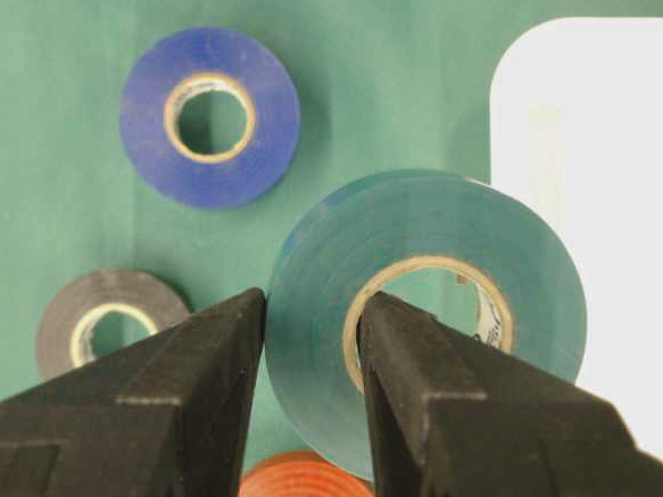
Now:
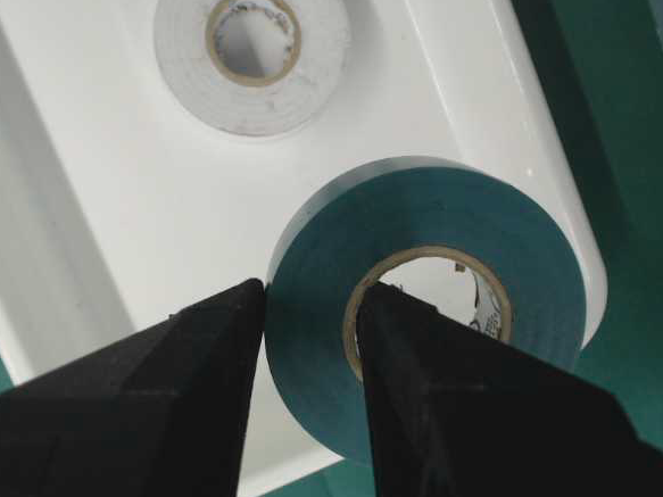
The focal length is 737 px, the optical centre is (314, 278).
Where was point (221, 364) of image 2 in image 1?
on the gripper
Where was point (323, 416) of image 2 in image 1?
moved
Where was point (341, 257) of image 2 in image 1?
moved
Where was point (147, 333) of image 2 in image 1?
on the gripper
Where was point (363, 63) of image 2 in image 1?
out of view
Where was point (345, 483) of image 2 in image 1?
out of view
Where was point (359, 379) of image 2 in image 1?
moved
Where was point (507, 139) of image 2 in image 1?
out of view
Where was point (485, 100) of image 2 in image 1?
out of view
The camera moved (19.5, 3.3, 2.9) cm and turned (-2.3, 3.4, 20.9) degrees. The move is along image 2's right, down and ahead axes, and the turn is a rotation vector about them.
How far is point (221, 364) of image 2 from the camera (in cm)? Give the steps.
Same point in image 1: it moves with the camera, so can't triangulate
Estimated depth ≈ 11.8 cm
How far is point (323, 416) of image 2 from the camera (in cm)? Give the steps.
Same point in image 1: it moved, so can't triangulate
Estimated depth ≈ 15.0 cm
